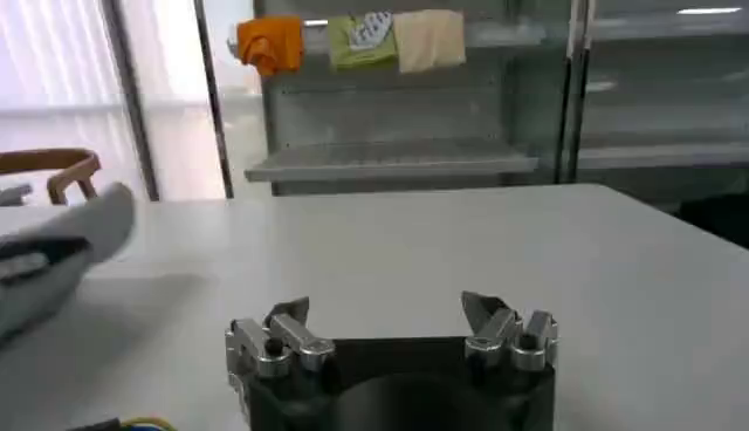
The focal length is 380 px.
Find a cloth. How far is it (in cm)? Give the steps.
Position in the image: (430, 41)
Edges: (397, 44), (462, 36)
Apparent size = sqrt((462 - 397)**2 + (44 - 36)**2) = 65 px
True size ~ 18.3 cm
Depth = focal length * true size / apparent size = 380 * 18.3 / 65 = 107.0 cm
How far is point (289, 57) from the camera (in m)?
1.053
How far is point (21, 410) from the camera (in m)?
0.226
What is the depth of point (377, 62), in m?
1.060
